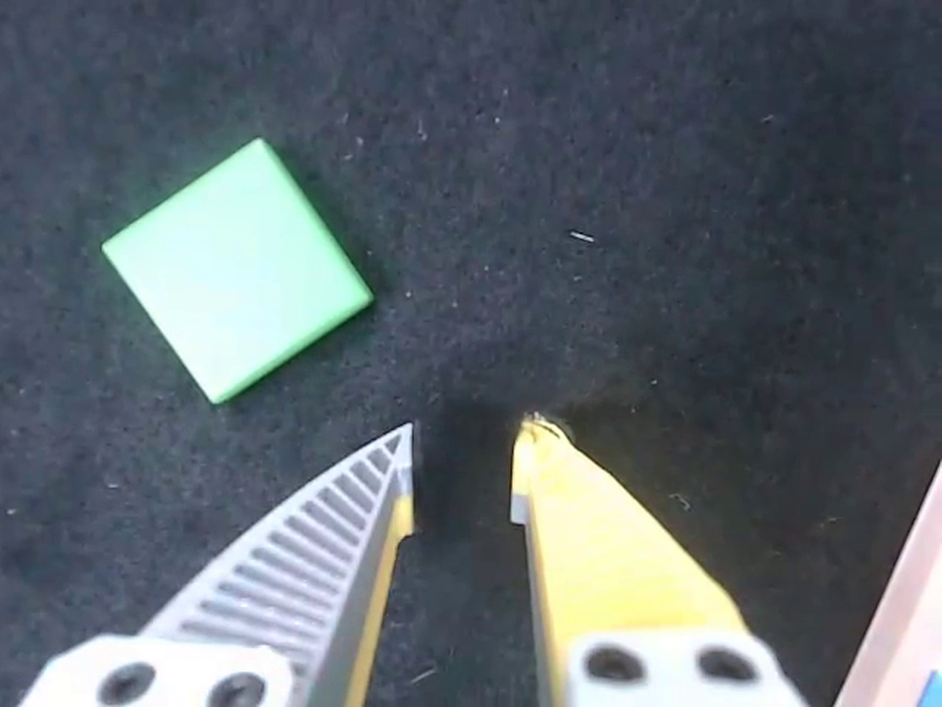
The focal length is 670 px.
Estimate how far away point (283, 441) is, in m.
0.133
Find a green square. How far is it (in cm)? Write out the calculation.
Location: (236, 270)
Opposite edges: (181, 190), (294, 354)
Size in pixels = sqrt((294 - 181)^2 + (354 - 190)^2) = 199 px
Actual size: about 3.5 cm
Depth = focal length * actual size / size in pixels = 670 * 3.5 / 199 = 11.8 cm
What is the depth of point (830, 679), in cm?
14.1
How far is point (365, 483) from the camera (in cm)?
10.8
